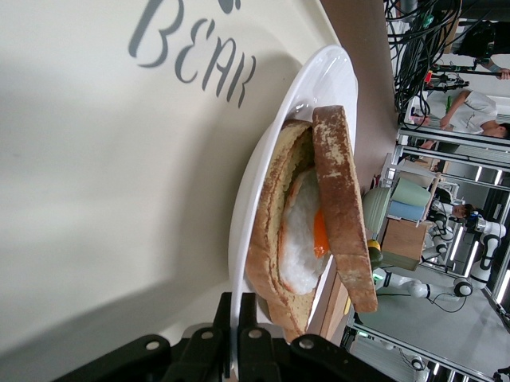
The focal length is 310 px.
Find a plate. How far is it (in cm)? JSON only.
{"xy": [324, 83], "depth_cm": 20.8}
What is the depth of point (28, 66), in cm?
8.0
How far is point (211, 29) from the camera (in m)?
0.136
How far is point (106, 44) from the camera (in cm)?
9.6
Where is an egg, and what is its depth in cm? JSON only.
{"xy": [304, 239], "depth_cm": 17.7}
